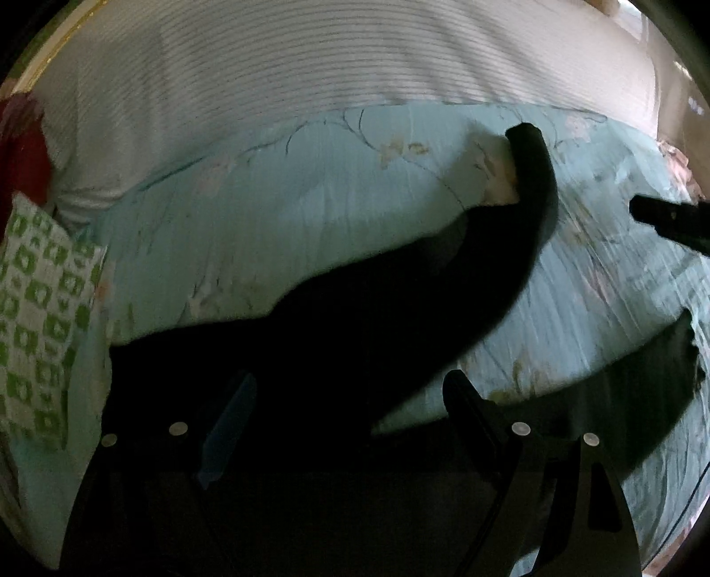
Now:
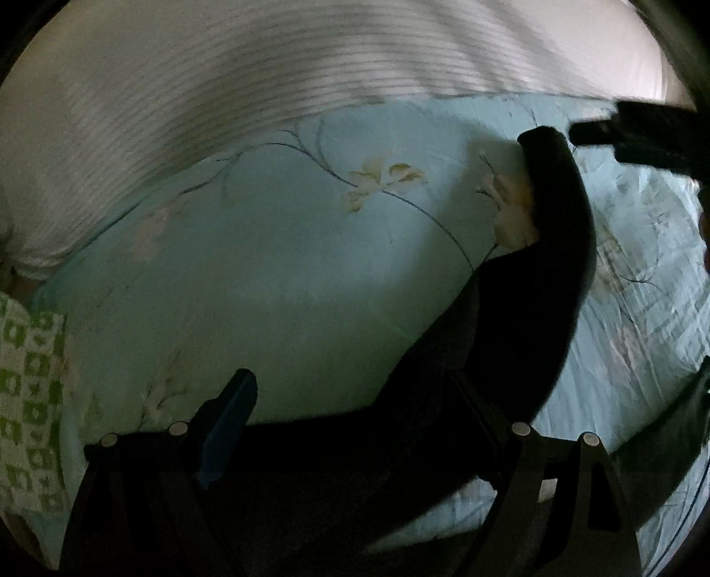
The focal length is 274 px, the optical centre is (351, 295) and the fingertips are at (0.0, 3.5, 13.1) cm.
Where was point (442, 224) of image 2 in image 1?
[445, 183]
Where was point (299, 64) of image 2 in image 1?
[348, 69]
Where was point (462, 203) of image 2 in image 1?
[460, 172]
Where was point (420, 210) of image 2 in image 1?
[430, 172]
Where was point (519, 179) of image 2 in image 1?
[504, 161]
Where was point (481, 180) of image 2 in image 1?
[475, 159]
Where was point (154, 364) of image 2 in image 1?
[205, 269]
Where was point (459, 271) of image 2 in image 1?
[456, 212]
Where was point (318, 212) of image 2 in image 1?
[357, 168]
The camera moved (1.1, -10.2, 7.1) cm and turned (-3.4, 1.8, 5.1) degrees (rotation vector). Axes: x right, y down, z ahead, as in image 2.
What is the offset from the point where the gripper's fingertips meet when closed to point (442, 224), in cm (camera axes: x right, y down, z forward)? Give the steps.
Same point in image 1: (445, 183)
Lens distortion: too large to triangulate
Depth ≈ 22.1 cm
Right of the camera ≈ 7.8 cm
Down from the camera ≈ -6.1 cm
From the fingertips = (right, down, depth) - fingertips = (7.8, -6.1, 22.1) - (0.0, 3.5, 13.1) = (7.8, -9.6, 9.0) cm
Between the fingers? no
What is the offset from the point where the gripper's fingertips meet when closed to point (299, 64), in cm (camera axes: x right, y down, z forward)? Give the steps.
Same point in image 1: (348, 69)
Lens distortion: too large to triangulate
Depth ≈ 17.4 cm
Right of the camera ≈ -4.6 cm
Down from the camera ≈ -20.4 cm
From the fingertips = (right, down, depth) - fingertips = (-4.6, -20.4, 17.4) - (0.0, 3.5, 13.1) = (-4.6, -23.9, 4.3) cm
Between the fingers? no
